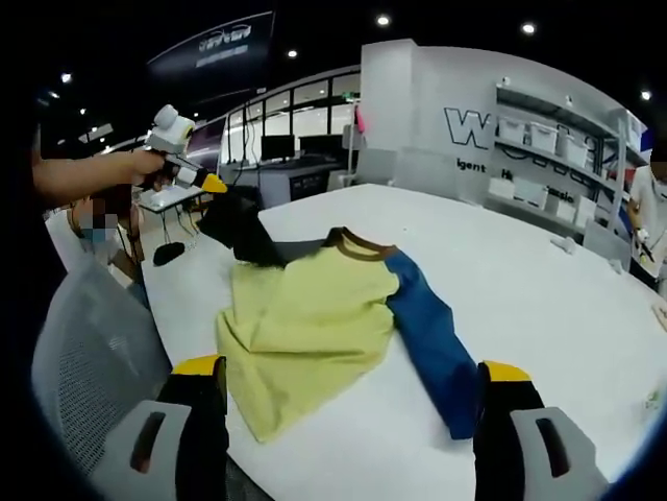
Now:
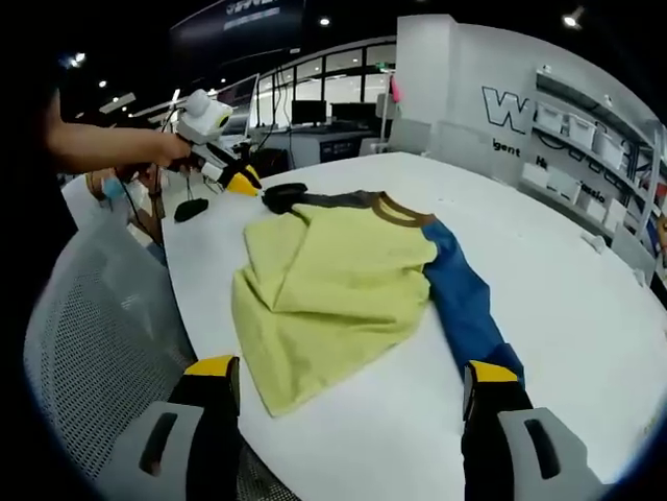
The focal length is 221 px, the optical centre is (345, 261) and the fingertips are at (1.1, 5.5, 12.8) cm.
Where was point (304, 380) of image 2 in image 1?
[284, 410]
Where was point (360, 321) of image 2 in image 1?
[330, 355]
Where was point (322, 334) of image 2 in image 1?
[297, 369]
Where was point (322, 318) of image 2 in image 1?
[295, 356]
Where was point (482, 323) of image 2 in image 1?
[446, 344]
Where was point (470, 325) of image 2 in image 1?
[435, 347]
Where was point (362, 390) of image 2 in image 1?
[337, 415]
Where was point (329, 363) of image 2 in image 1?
[306, 394]
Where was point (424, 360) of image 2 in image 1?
[392, 384]
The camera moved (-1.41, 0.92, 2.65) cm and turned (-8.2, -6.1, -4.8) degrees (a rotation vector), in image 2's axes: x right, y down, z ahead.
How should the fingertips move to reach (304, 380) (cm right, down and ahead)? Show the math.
Match in image 1: (284, 410)
Lens distortion: too large to triangulate
Depth by eye: about 16.9 cm
Right of the camera: about -3.6 cm
Down from the camera: about 10.3 cm
Offset = (right, down, depth) - fingertips = (-3.6, 10.3, 16.9) - (1.1, 5.5, 12.8) = (-4.7, 4.8, 4.1) cm
Between the fingers? no
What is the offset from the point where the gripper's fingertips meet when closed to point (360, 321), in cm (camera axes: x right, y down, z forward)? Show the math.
Match in image 1: (330, 355)
Lens distortion: too large to triangulate
Depth by eye: about 22.1 cm
Right of the camera: about 1.5 cm
Down from the camera: about 6.3 cm
Offset = (right, down, depth) - fingertips = (1.5, 6.3, 22.1) - (1.1, 5.5, 12.8) = (0.4, 0.8, 9.3) cm
Between the fingers? no
